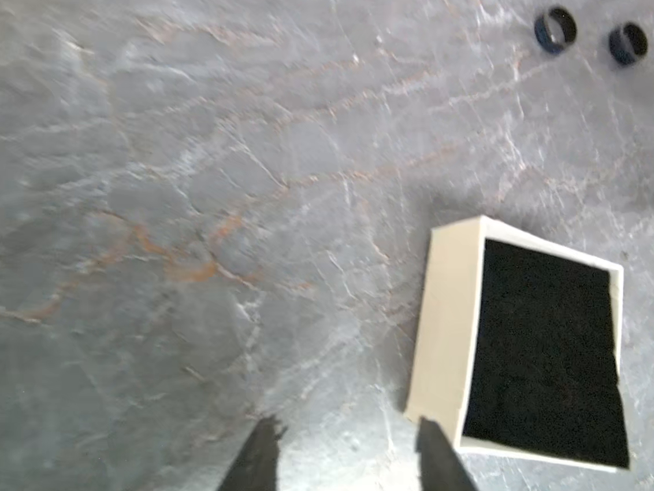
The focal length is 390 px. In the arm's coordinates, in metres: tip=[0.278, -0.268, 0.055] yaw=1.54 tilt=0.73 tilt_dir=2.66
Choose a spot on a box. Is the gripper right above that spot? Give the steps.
Box: at (520, 316)
Going straight down, the gripper lands at: (299, 390)
Offset right in the image ≈ 0.077 m
Offset up in the image ≈ 0.023 m
Image right, in the arm's axes = (cos(yaw), sin(yaw)) = (cos(1.54), sin(1.54)) = (0.031, 1.000)
Image up, in the arm's axes = (-sin(yaw), cos(yaw)) = (-1.000, 0.031)
Move = offset right · image right + offset up · image up = 0.077 · (0.031, 1.000) + 0.023 · (-1.000, 0.031) = (-0.021, 0.078) m
Goal = tip + move = (0.278, -0.268) + (-0.021, 0.078) = (0.257, -0.190) m
Distance to move = √((-0.021)² + 0.078²) = 0.081 m
Lined up (within 0.02 m)? 0.081 ≥ 0.02, so no
